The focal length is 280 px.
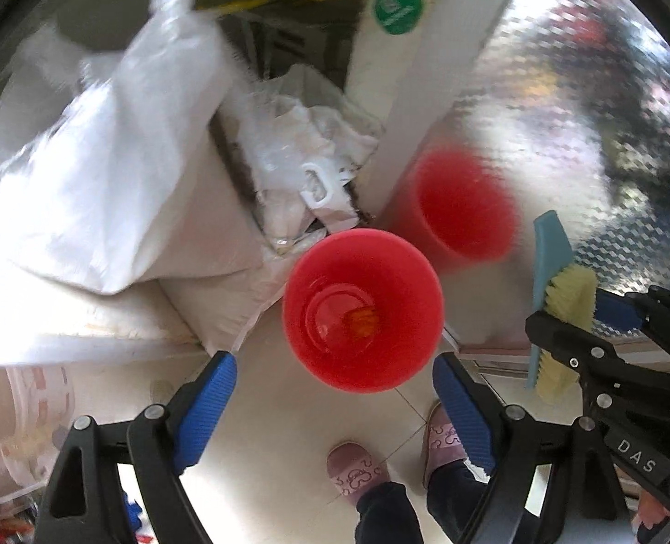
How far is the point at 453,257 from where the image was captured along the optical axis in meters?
0.352

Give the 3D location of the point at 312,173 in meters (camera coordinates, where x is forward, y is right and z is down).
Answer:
(0.348, -0.028, -0.127)

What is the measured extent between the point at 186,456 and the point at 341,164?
1.196 ft

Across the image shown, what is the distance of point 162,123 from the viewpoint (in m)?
0.109

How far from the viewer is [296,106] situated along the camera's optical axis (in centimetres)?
24.7

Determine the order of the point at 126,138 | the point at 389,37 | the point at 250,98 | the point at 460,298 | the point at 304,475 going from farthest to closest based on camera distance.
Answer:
the point at 304,475 → the point at 460,298 → the point at 250,98 → the point at 389,37 → the point at 126,138

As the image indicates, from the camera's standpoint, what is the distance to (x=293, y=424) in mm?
511

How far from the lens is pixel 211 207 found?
0.272 m

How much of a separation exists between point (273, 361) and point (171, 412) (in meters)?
0.492

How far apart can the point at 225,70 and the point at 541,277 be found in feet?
0.596

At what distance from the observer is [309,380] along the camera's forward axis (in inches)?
21.06

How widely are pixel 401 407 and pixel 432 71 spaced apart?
1.913 ft

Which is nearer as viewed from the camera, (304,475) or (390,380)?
(390,380)

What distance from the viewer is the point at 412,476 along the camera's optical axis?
1.664 ft

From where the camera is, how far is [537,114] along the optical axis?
0.134 meters

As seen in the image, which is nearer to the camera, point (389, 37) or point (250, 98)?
point (389, 37)

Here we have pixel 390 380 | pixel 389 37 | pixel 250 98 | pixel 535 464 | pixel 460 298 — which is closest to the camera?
pixel 535 464

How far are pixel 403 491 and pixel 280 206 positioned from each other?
1.859ft

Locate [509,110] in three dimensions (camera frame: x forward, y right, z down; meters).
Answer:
(0.150, 0.127, -0.118)

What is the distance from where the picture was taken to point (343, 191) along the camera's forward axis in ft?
1.300

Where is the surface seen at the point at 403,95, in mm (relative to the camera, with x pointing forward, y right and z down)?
(213, 62, -159)

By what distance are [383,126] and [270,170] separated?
130mm

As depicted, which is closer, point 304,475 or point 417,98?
point 417,98
